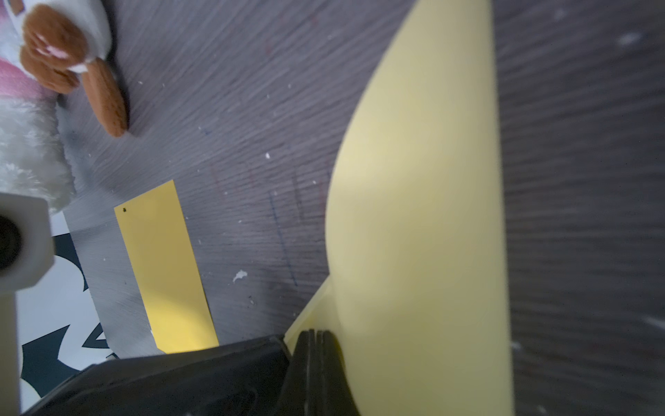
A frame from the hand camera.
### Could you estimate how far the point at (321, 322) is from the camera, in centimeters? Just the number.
9.2

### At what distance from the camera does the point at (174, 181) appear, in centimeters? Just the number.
14.6

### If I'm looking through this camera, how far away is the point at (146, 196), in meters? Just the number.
0.177

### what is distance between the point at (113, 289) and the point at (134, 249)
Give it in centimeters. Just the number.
15.9

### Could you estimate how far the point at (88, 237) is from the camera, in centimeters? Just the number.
34.1

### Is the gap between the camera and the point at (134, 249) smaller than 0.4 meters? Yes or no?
yes

